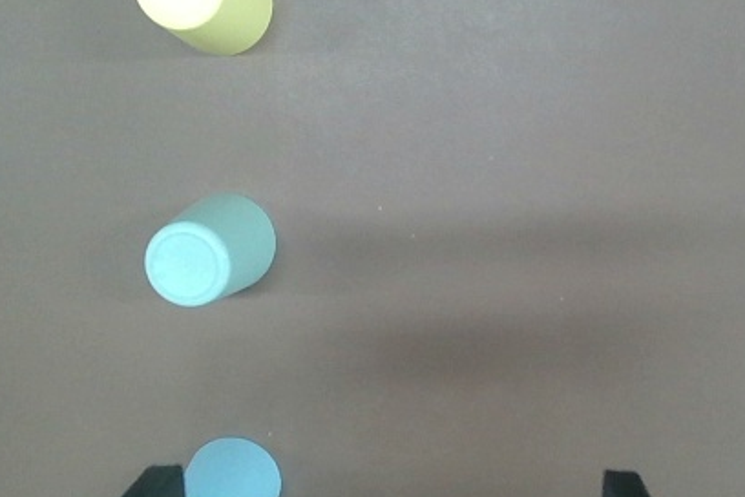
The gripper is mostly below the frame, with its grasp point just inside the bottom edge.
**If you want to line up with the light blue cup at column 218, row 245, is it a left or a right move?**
Left!

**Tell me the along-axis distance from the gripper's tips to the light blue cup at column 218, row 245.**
I'd say 297 mm.

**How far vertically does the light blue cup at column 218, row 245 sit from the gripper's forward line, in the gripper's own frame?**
Shift 15 mm up to line up.

